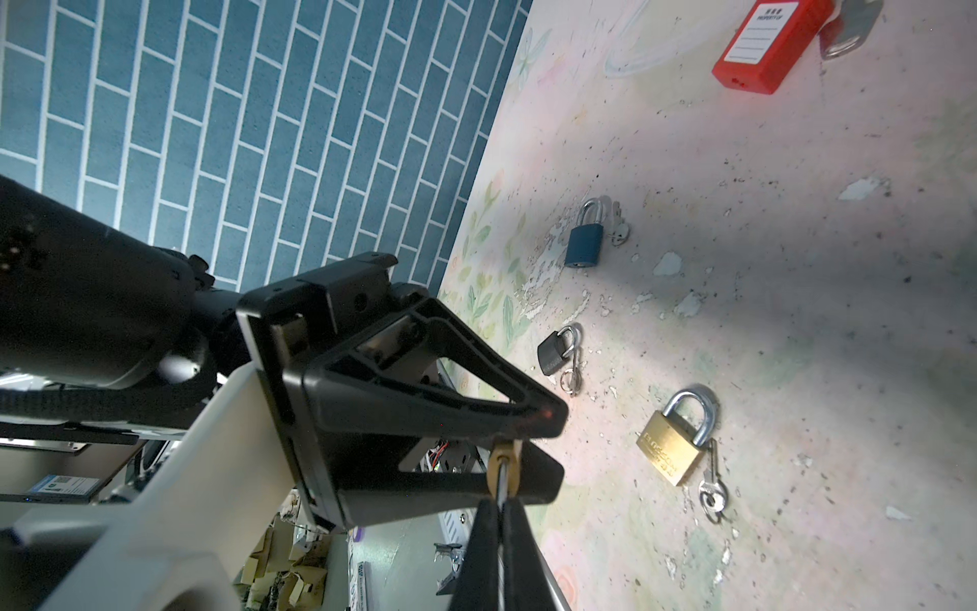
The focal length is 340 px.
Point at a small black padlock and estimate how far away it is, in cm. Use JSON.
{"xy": [554, 351], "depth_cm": 32.4}
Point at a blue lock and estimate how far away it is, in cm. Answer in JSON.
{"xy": [588, 234], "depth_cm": 31.8}
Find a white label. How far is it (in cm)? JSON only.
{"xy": [758, 41], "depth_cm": 20.9}
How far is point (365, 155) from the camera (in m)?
0.63
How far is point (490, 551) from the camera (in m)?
0.07
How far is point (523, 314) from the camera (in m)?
0.41
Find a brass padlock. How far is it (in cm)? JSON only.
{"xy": [666, 444], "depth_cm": 21.4}
